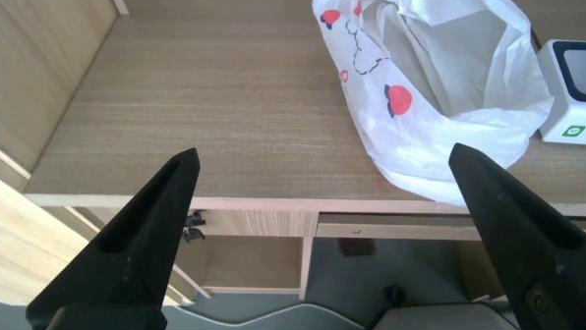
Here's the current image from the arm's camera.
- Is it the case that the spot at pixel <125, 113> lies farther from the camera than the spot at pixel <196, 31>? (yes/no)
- No
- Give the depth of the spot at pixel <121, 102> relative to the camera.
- 0.384m
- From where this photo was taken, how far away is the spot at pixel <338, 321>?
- 0.858m
